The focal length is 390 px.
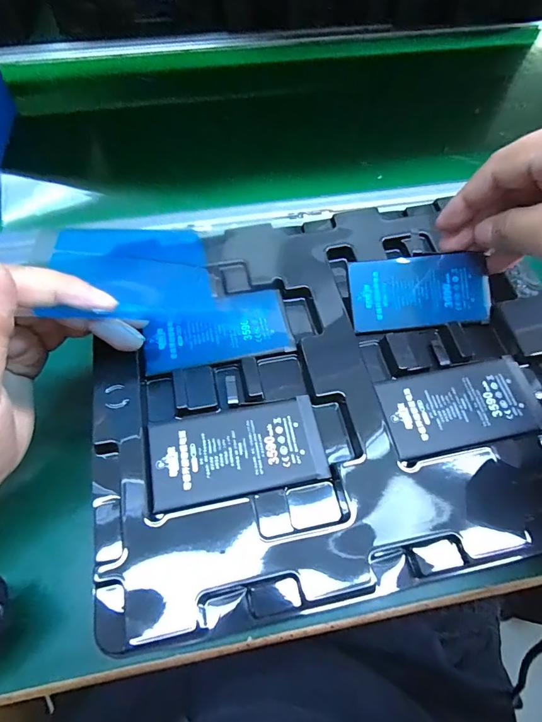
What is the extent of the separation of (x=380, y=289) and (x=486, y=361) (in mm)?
74

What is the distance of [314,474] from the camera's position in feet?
0.637

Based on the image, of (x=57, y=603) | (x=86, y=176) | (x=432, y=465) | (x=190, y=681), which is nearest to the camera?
(x=432, y=465)

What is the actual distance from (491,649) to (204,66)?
743 millimetres

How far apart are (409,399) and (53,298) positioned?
184 mm

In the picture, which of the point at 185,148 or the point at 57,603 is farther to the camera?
the point at 185,148

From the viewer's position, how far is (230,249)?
9.91 inches

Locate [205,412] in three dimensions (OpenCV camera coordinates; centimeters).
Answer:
(-3.5, 2.7, 20.8)

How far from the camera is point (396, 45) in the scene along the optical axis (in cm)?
58.9

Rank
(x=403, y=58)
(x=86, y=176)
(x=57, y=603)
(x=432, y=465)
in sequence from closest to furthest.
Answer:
(x=432, y=465) → (x=57, y=603) → (x=86, y=176) → (x=403, y=58)

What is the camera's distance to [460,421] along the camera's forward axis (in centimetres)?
21.0

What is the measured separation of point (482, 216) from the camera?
220 millimetres

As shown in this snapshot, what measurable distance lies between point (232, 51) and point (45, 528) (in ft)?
2.003

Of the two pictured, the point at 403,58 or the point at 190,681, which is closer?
the point at 190,681

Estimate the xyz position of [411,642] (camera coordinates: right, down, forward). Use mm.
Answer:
(121, 243, 338)

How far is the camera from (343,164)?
693 millimetres

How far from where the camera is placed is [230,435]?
0.661 feet

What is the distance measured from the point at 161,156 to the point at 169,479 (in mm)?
502

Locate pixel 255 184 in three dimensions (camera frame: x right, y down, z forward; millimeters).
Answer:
(-26, -295, 659)

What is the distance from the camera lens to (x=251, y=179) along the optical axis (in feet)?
2.131

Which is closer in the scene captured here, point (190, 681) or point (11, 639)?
point (11, 639)

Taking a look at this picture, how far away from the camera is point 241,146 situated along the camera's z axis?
60.9cm

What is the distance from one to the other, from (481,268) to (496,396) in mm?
81
